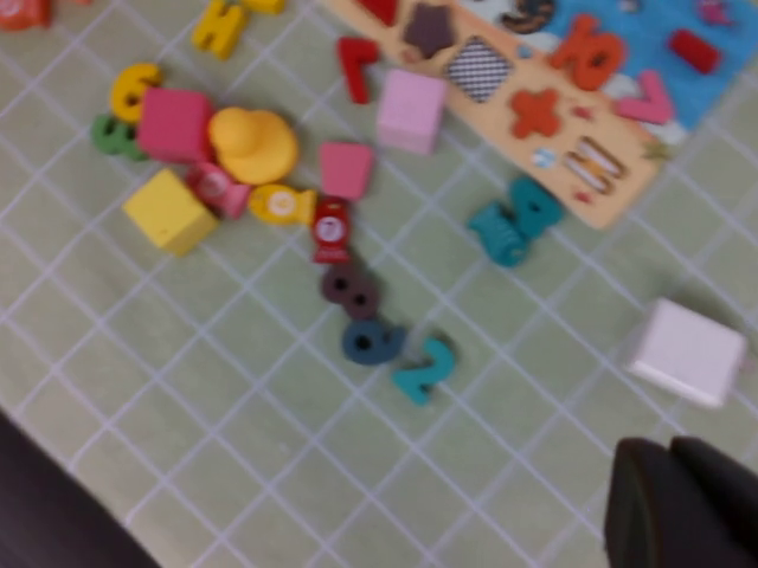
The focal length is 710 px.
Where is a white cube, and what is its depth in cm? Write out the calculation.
Position in the image: (687, 352)
Edges: (669, 390), (704, 316)
Span in the image = sqrt((704 - 669)^2 + (390 - 316)^2) = 82 px
Real span ≈ 4.9 cm
Distance from the camera = focal length * real span / span in the image = 710 * 4.9 / 82 = 42.4 cm
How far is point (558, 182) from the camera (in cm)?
46.3
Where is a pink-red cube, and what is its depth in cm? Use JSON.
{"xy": [174, 124], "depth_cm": 43.1}
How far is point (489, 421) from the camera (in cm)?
44.4
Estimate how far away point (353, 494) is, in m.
0.439
